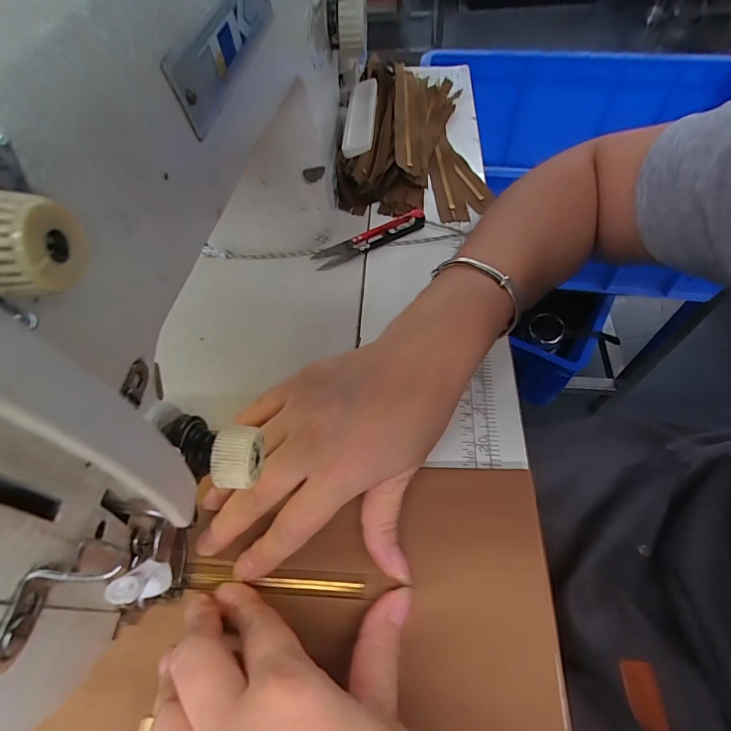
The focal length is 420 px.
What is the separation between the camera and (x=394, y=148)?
0.419 metres

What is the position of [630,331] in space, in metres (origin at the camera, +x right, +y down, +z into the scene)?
(0.636, -0.082, 0.997)

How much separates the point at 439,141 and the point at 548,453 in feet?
1.151

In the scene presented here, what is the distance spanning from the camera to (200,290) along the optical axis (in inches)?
13.14

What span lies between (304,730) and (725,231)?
308 millimetres

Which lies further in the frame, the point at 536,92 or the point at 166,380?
the point at 536,92

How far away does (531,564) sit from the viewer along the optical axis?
0.227m

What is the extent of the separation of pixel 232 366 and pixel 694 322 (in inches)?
32.75

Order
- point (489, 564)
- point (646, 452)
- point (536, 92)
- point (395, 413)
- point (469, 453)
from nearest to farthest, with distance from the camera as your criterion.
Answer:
point (395, 413) → point (489, 564) → point (469, 453) → point (646, 452) → point (536, 92)

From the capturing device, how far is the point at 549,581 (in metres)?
0.222

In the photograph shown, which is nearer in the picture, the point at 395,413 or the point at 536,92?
the point at 395,413

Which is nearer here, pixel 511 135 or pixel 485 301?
pixel 485 301

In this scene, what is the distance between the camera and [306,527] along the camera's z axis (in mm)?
203

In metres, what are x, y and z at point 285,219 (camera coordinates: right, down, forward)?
(-0.064, -0.117, 0.335)

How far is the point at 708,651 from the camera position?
10.96 inches

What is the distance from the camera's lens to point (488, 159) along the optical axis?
0.814 meters

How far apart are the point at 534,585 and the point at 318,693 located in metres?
0.131

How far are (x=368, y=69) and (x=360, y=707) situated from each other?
55.1 cm

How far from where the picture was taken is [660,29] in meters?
1.894

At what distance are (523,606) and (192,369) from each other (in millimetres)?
257

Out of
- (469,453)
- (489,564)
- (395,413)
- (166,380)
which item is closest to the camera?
(395,413)

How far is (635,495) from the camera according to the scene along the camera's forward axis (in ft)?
1.171

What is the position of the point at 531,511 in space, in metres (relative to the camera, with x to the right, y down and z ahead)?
(0.096, 0.084, 0.239)
